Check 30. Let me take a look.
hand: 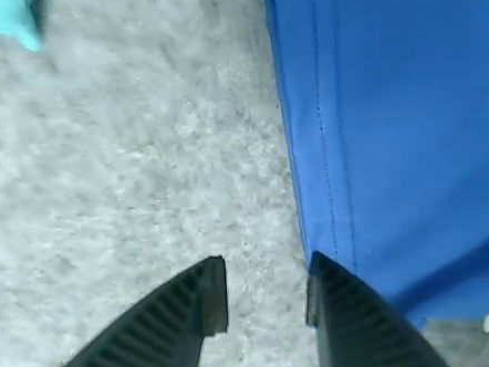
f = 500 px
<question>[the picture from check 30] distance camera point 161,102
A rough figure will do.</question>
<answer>About 0.18 m</answer>
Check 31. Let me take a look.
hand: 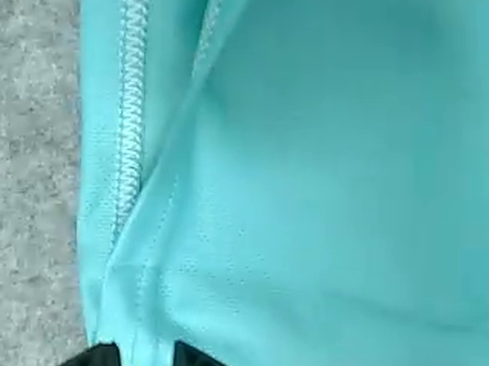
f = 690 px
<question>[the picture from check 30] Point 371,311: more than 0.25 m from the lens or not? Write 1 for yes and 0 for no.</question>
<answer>0</answer>
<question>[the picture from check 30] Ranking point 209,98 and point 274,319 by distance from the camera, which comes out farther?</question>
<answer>Point 274,319</answer>
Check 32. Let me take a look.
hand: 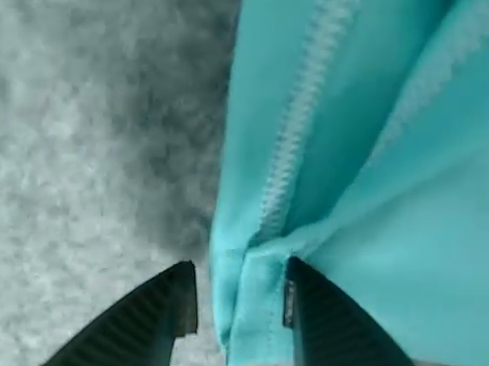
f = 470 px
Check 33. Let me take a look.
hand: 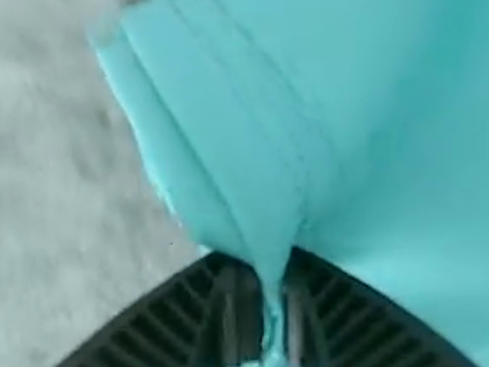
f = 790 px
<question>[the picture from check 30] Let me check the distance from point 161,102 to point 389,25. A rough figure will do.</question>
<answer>About 0.08 m</answer>
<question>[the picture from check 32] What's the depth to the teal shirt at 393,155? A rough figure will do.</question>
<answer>About 0.11 m</answer>
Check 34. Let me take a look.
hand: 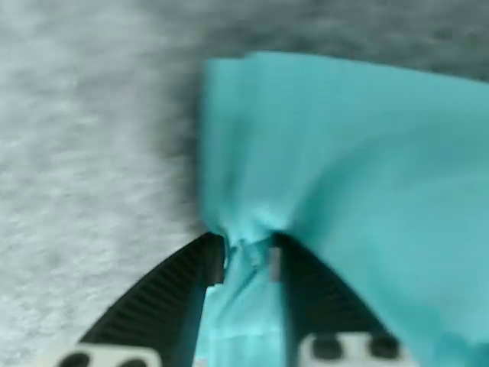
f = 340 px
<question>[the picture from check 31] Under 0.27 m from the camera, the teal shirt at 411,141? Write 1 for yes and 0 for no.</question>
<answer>1</answer>
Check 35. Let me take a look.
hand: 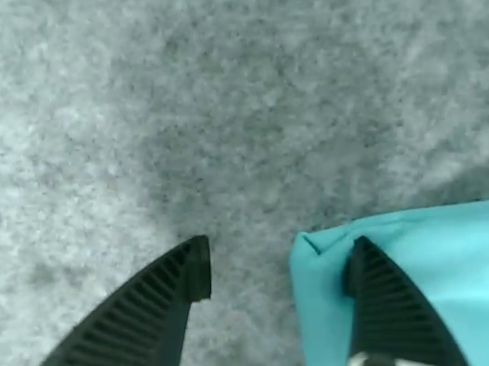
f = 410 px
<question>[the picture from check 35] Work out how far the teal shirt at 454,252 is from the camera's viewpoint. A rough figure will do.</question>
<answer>About 0.12 m</answer>
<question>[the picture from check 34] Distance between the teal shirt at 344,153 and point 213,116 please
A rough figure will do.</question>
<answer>About 0.04 m</answer>
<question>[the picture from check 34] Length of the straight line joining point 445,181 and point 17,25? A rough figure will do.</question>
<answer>About 0.11 m</answer>
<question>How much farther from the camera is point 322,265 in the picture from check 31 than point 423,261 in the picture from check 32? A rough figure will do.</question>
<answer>0.07 m</answer>
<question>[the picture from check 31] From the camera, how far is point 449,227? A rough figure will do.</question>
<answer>About 0.20 m</answer>
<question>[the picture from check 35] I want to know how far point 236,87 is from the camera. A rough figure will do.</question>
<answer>About 0.11 m</answer>
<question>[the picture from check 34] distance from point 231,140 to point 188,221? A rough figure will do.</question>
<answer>About 0.03 m</answer>
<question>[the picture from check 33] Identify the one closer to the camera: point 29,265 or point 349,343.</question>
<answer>Point 349,343</answer>
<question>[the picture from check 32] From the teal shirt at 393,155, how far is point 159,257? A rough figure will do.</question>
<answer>About 0.06 m</answer>
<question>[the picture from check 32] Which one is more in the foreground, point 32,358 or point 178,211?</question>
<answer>Point 178,211</answer>
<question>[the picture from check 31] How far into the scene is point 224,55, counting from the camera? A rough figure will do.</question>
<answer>About 0.18 m</answer>
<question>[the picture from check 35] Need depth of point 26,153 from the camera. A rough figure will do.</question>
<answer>About 0.11 m</answer>
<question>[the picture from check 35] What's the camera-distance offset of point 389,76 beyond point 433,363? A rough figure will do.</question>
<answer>About 0.03 m</answer>
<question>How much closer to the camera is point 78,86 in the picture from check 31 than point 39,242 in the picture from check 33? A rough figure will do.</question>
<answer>0.03 m</answer>
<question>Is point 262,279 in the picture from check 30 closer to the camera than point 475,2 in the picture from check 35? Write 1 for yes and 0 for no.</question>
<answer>0</answer>
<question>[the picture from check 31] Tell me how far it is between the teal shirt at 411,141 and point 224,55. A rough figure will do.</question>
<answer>About 0.06 m</answer>
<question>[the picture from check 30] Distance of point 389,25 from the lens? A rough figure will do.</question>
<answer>About 0.16 m</answer>
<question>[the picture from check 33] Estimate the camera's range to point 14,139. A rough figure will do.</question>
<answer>About 0.21 m</answer>
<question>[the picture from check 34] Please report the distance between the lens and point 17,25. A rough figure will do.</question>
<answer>About 0.07 m</answer>
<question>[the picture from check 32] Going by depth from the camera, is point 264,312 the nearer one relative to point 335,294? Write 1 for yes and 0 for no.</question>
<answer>0</answer>
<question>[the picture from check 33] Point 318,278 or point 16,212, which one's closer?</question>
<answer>Point 318,278</answer>
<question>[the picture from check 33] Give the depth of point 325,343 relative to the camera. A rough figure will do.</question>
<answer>About 0.11 m</answer>
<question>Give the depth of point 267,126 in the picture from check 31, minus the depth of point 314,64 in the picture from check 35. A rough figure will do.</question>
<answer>0.08 m</answer>
